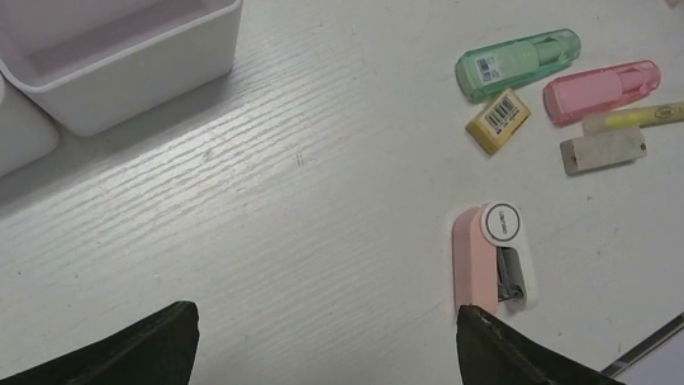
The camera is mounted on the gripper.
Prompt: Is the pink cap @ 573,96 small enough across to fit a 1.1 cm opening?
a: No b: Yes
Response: a: No

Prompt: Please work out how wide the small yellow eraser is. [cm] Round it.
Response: 2 cm

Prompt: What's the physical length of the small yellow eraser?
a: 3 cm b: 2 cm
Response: a: 3 cm

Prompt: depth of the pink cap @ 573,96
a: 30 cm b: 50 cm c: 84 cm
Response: a: 30 cm

